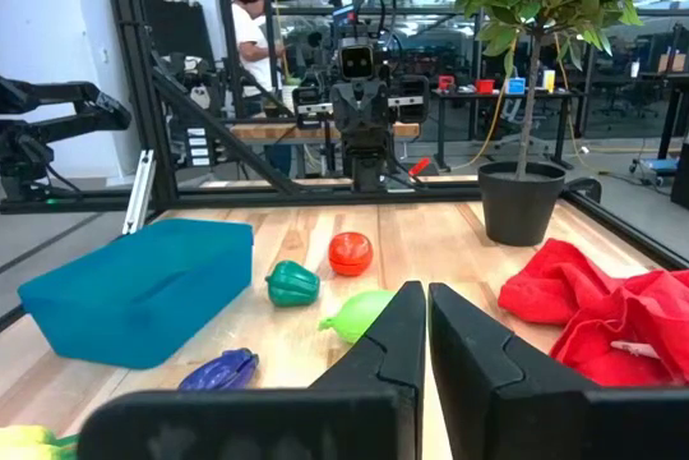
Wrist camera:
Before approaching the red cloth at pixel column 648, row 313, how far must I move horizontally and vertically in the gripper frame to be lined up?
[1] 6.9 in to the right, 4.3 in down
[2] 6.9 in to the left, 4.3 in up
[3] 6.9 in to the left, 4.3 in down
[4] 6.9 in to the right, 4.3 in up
1
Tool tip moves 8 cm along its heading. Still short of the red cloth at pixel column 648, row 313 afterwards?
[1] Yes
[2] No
1
